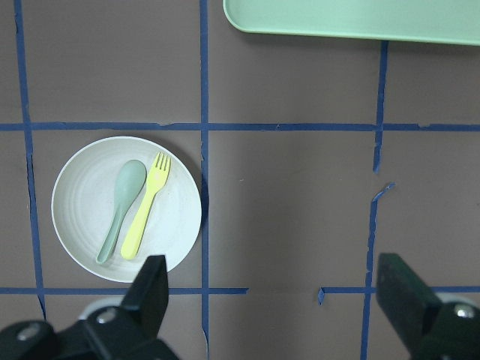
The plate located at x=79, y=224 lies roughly 16.3 inches from the fingertips.
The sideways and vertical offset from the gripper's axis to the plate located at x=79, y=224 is 9.9 inches left and 3.7 inches down.
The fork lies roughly 14.0 inches from the fingertips.
